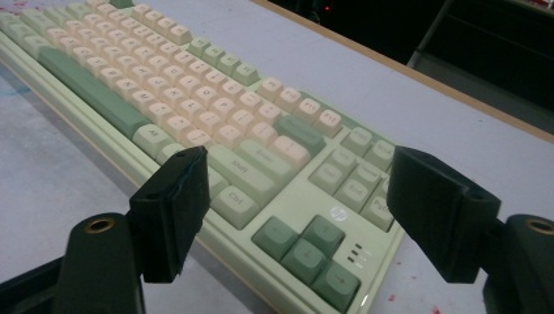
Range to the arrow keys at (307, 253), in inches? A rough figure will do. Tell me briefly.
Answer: About 6 inches.
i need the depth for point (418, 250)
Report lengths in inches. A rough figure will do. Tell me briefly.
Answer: Somewhere near 8 inches.
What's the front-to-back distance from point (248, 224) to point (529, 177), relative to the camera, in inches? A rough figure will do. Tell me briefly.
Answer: By about 5 inches.
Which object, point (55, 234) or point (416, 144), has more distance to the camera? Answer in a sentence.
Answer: That's point (416, 144).
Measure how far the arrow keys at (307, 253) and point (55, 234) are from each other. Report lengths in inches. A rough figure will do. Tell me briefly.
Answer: Around 5 inches, point to point.
